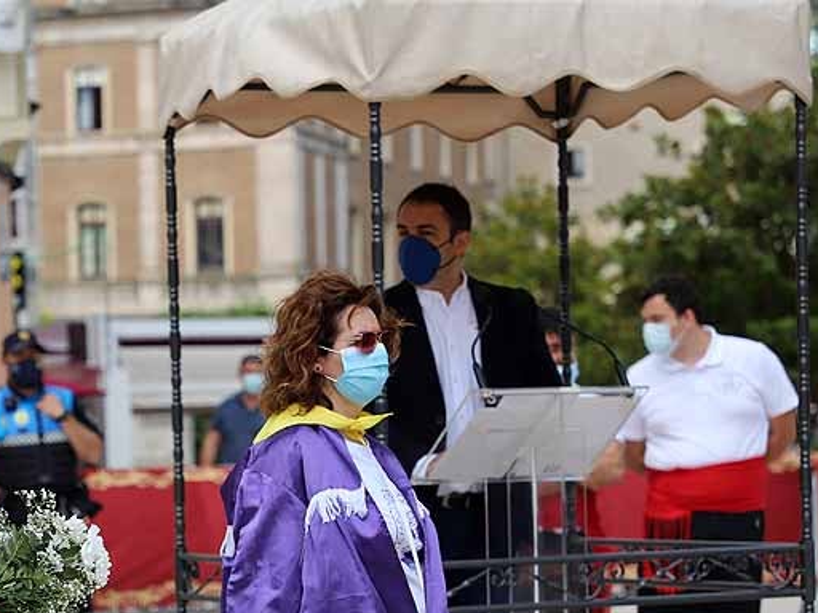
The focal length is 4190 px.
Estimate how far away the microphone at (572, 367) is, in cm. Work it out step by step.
Edge pixels: (541, 325), (625, 383)
Real size across the view ≈ 32.3 cm
Size in the image = √((625 − 541)² + (383 − 325)²) = 102 px
Distance = focal length × real size ÷ size in the image = 4190 × 32.3 ÷ 102 = 1326.8 cm
